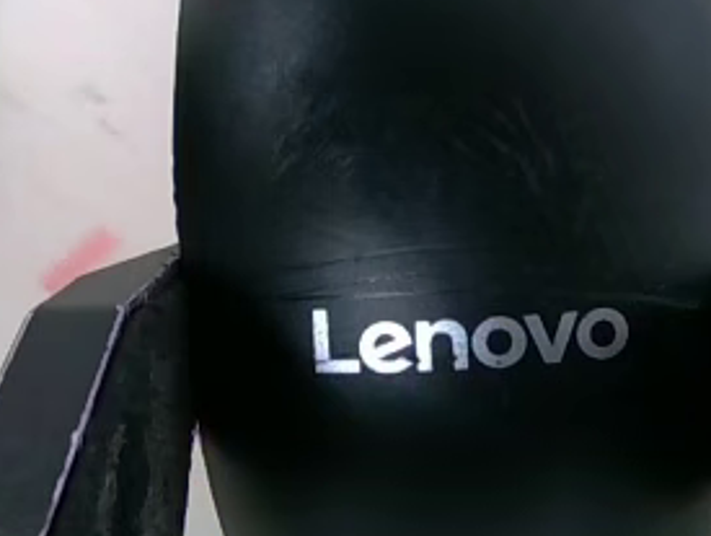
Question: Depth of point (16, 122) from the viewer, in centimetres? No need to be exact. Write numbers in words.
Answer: fifteen centimetres

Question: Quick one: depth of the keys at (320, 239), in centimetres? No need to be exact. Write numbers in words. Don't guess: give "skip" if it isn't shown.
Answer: skip

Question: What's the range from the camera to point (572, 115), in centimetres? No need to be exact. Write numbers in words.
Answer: eight centimetres

